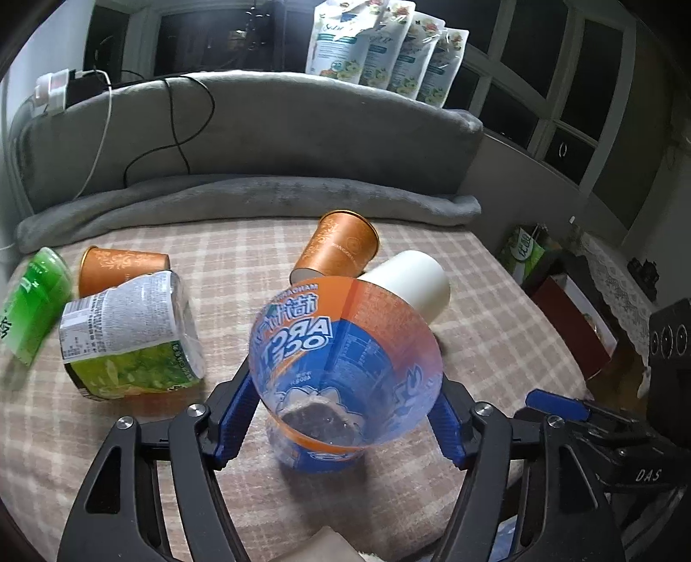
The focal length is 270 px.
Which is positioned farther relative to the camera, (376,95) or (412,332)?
(376,95)

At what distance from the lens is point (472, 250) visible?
412mm

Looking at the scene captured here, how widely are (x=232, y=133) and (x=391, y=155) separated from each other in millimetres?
248

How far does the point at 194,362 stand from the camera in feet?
0.48

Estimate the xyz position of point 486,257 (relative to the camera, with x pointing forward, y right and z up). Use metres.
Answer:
(0.408, 0.252, 0.053)

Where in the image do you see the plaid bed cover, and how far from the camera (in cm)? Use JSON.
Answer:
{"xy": [242, 268], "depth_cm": 27.9}

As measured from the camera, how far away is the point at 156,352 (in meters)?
0.12

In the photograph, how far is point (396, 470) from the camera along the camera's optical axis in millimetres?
160

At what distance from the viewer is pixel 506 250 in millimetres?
658

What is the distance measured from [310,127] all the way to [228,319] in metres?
0.28

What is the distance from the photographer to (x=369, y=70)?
37.2cm

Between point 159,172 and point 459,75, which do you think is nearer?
point 159,172

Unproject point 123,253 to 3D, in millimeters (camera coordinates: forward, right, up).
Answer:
(177, -193, 30)

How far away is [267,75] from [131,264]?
282 mm

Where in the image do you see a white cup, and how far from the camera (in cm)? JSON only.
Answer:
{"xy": [415, 285], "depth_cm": 20.7}

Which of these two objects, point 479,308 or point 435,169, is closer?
point 479,308

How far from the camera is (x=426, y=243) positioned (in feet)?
1.30

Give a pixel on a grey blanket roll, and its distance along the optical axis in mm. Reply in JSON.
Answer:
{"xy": [259, 199], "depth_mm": 334}

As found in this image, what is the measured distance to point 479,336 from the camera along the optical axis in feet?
0.90

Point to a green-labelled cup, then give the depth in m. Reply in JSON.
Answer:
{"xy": [130, 333], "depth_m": 0.118}

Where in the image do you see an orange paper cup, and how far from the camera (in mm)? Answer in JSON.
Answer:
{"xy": [341, 251], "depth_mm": 241}

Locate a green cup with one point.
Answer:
[30,307]

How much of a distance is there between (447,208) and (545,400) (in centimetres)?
35.6
